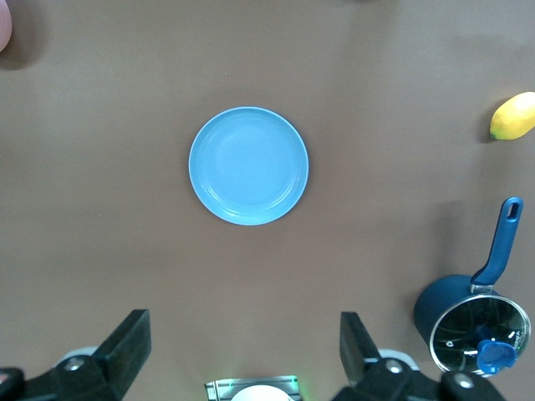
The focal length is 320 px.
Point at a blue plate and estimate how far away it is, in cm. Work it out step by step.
Location: (247, 154)
Opposite edges: (189, 166), (308, 166)
Apparent size = 308 − 189 = 119 px
Real size ≈ 20.0 cm
Depth = focal length × real size ÷ apparent size = 320 × 20.0 ÷ 119 = 53.8 cm
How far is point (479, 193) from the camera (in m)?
0.574
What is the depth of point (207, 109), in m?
0.534
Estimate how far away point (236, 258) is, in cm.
60.7
